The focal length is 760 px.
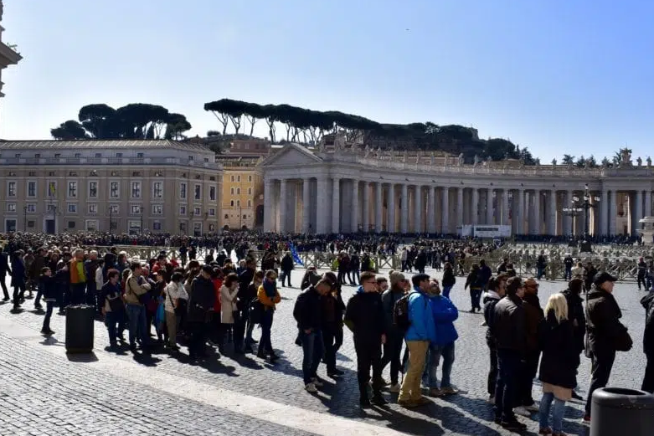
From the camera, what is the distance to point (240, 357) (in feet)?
38.8

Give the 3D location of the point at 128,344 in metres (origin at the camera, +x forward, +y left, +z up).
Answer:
(12.88, 3.37, -2.15)

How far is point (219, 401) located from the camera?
28.6 ft

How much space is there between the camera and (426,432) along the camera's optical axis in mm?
7645

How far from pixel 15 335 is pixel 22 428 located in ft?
21.0

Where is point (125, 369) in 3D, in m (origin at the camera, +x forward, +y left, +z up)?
(10.51, 2.80, -2.10)

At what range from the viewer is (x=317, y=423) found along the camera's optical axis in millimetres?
7819

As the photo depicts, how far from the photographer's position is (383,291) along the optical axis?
10877mm

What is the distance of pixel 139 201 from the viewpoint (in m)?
78.8

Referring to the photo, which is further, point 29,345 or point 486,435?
point 29,345

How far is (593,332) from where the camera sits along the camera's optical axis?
25.9 feet

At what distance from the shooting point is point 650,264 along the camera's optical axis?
107 feet

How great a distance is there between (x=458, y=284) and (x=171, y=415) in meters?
22.3

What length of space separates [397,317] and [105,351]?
5.52 m

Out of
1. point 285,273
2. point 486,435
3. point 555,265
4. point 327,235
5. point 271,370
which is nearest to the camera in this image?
point 486,435

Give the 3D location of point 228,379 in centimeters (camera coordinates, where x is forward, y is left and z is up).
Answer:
(1005, 131, -214)

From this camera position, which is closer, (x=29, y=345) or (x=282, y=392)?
(x=282, y=392)

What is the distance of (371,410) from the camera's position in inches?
336

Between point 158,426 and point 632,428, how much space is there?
440cm

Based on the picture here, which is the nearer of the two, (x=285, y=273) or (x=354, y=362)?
(x=354, y=362)

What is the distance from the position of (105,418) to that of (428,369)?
392 centimetres

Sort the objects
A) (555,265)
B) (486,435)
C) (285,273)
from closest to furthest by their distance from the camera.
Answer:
(486,435), (285,273), (555,265)

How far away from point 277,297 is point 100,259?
5964 mm
